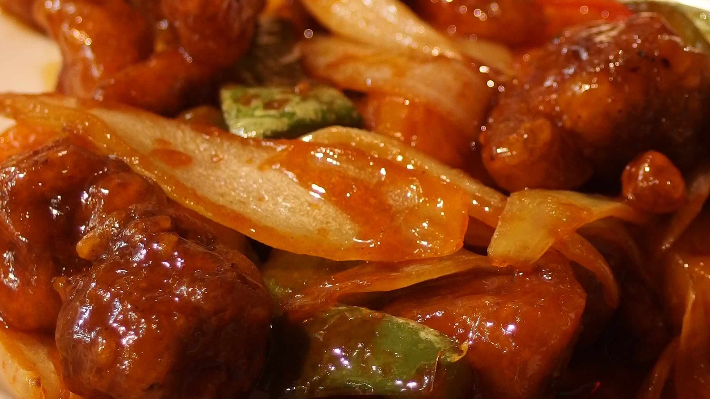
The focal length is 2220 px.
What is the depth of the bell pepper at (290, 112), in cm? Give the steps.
Opposite edges: (222, 113), (356, 108)
Real size ≈ 2.1 cm
Apparent size = √((356 - 222)² + (113 - 108)²) = 134 px
Depth = focal length × real size / apparent size = 2220 × 2.1 / 134 = 34.8 cm
